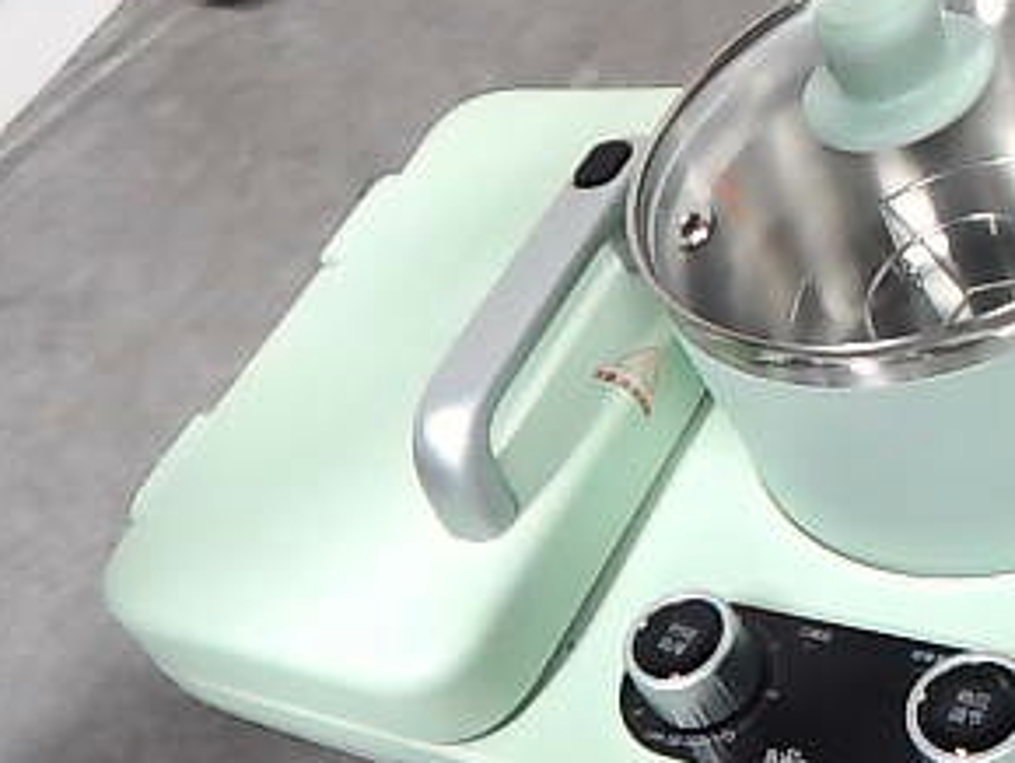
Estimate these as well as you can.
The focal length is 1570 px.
Would the NumPy slice img[:, img.shape[1] // 2:] include the lid knob?
(A) yes
(B) no
A
Is the horizontal gap from the lid knob to the left edge bigger than half the image width?
(A) yes
(B) no
A
